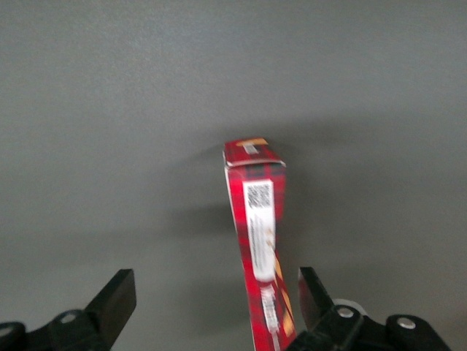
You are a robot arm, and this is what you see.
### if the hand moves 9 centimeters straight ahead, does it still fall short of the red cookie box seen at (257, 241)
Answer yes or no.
No.

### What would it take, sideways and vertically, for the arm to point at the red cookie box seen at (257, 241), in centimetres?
3 centimeters to the right and 0 centimeters up to line up with the red cookie box seen at (257, 241).

